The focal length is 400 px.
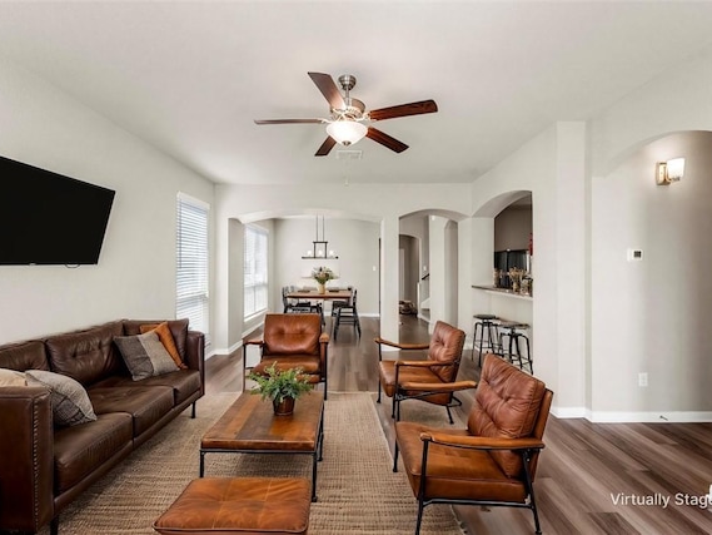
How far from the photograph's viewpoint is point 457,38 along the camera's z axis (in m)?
2.34

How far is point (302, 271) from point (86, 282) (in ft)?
25.3

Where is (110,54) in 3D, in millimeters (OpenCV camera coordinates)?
(-1561, -1352, 2498)

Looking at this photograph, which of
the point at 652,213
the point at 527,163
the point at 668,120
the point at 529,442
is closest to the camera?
the point at 529,442

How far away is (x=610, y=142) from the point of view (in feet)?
11.2

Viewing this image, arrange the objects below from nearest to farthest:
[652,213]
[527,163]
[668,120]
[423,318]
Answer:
[668,120] < [652,213] < [527,163] < [423,318]

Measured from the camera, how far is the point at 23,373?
2.23 m

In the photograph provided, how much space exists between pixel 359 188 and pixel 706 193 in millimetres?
4202

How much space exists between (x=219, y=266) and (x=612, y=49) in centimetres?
556

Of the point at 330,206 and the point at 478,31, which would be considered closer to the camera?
the point at 478,31

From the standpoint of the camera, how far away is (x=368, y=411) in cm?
383

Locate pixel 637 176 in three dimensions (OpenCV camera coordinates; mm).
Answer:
(2527, -819, 3583)

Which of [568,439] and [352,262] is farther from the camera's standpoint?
[352,262]

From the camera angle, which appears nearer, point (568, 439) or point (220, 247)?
point (568, 439)

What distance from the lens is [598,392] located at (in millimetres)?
3601

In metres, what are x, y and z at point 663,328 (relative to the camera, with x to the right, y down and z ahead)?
(2.76, 0.55, 3.59)

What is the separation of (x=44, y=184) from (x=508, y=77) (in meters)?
3.33

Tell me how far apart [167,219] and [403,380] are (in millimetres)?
3365

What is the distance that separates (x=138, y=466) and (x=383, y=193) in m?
4.89

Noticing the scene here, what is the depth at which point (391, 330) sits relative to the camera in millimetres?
6350

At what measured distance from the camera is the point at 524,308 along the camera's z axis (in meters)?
5.32

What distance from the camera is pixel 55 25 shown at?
86.9 inches

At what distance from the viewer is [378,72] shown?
8.95 feet
